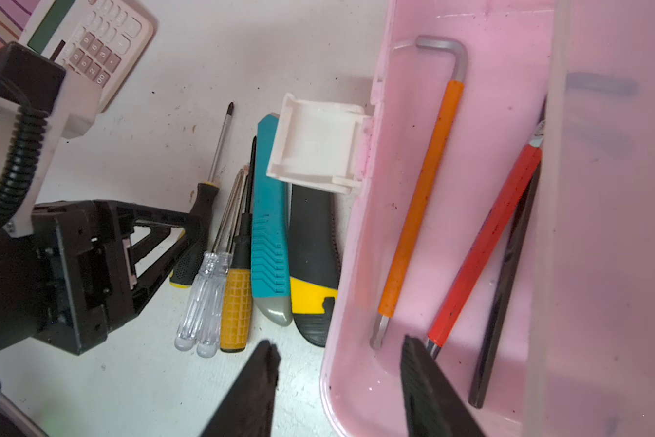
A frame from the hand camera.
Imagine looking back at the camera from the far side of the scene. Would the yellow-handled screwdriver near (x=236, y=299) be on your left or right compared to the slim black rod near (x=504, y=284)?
right
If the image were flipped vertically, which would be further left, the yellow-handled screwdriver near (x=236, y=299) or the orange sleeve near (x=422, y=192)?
the yellow-handled screwdriver
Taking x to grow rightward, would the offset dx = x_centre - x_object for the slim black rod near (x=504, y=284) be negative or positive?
negative
